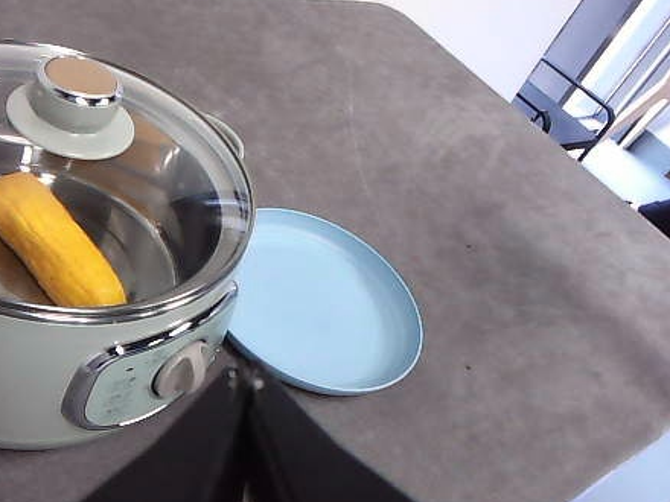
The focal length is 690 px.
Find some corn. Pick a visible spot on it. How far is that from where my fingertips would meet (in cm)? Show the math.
Where the fingertips would meet: pixel (243, 383), depth: about 13.3 cm
Corn: pixel (35, 224), depth: about 43.1 cm
Ahead = object depth - fingertip depth = 43.1 - 13.3 = 29.8 cm
Right of the fingertips: about -13.0 cm
Down from the fingertips: about -3.9 cm
Straight-line distance = sqrt(ahead^2 + right^2 + down^2) = sqrt(29.8^2 + (-13.0)^2 + (-3.9)^2) = 32.7 cm
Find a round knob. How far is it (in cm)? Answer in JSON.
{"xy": [183, 371], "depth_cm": 38.3}
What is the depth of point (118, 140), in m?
0.38
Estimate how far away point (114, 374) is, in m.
0.35
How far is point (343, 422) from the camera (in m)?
0.51
